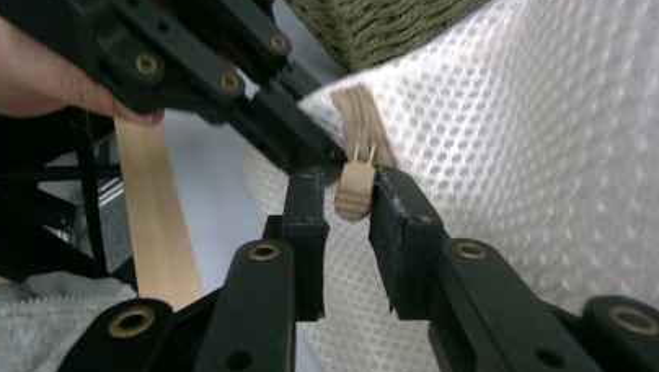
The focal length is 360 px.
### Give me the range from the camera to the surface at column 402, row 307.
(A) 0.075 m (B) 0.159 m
(A)

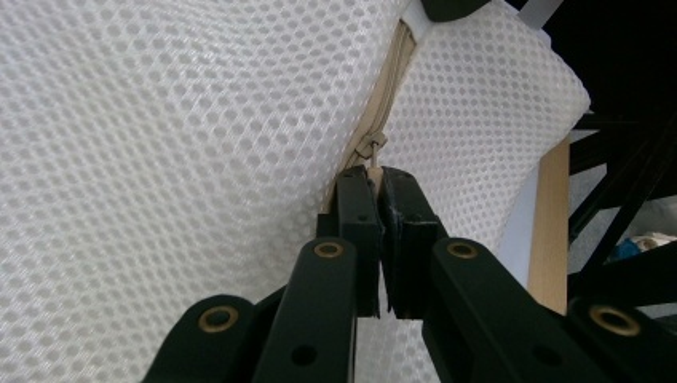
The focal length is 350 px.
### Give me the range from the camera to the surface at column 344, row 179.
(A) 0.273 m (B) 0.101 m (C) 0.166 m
(B)

